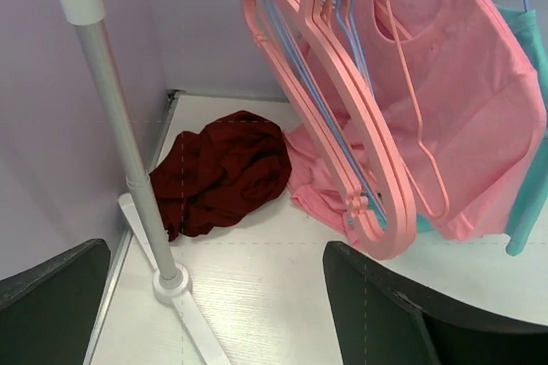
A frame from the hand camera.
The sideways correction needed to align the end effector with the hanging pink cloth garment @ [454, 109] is 25.8 cm right.
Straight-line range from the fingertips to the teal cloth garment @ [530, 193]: 42.7 cm.
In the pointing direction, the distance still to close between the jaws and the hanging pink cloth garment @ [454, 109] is 27.3 cm.
